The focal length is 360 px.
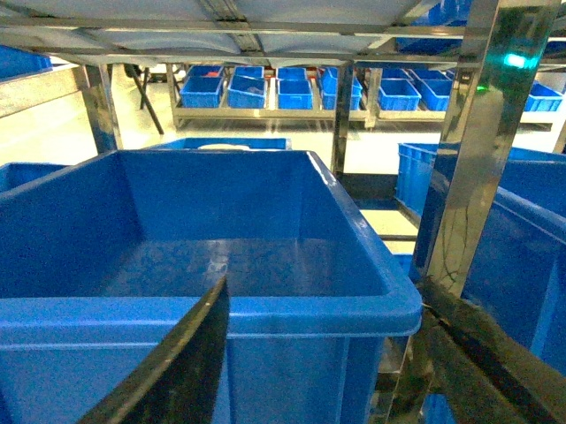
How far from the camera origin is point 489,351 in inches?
2.86

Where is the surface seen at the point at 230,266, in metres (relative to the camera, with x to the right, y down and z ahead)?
(-0.096, 0.075, 0.575)

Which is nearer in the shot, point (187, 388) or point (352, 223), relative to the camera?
point (187, 388)

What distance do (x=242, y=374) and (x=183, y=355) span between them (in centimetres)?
14.8

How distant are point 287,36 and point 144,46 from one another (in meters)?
0.278

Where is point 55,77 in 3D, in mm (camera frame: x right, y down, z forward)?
(-532, -325, 807)

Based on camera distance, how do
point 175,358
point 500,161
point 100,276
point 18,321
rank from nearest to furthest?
1. point 175,358
2. point 18,321
3. point 500,161
4. point 100,276

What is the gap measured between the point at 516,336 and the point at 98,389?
39.3 centimetres

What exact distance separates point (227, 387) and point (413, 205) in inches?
32.29

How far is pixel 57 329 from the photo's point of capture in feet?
0.546

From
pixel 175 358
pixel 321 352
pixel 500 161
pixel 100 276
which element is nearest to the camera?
pixel 175 358

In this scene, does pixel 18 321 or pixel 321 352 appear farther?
pixel 321 352

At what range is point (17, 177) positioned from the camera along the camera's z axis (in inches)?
43.74

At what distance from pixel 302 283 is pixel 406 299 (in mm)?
338

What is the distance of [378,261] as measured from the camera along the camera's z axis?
0.776 ft

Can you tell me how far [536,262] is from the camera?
0.345 meters

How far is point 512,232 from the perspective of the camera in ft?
1.257

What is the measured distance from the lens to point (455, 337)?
0.272 feet

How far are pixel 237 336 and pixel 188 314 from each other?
104 millimetres

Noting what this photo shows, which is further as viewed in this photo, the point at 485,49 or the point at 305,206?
the point at 305,206

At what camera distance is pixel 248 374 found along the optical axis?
0.208m

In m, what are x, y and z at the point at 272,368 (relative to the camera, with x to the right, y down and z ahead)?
(-0.010, 0.087, 0.207)

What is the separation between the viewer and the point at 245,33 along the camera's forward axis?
44.8cm
